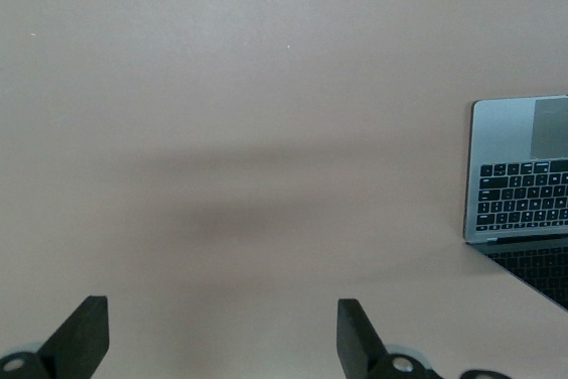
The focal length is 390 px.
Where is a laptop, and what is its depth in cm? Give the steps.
Pixel: (518, 166)
Endpoints: (516, 98), (516, 275)
Apparent size = 275 - 98 = 177 px
Physical size ≈ 23.5 cm
Depth = focal length · physical size / apparent size = 390 · 23.5 / 177 = 51.8 cm
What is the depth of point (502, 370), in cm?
62.4
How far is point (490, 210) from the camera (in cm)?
56.1
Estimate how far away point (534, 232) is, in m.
0.571
